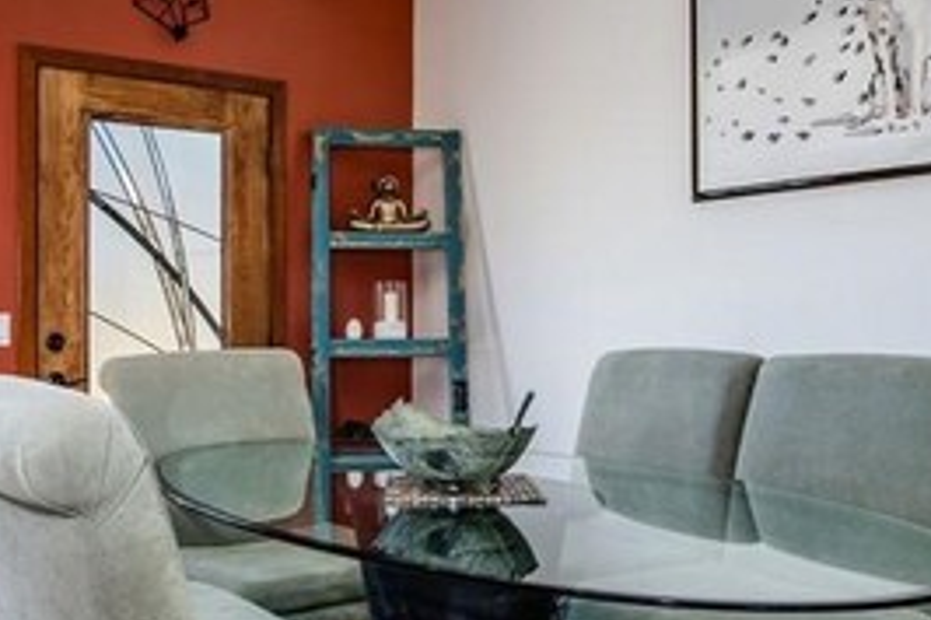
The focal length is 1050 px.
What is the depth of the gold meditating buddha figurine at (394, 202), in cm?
435.4
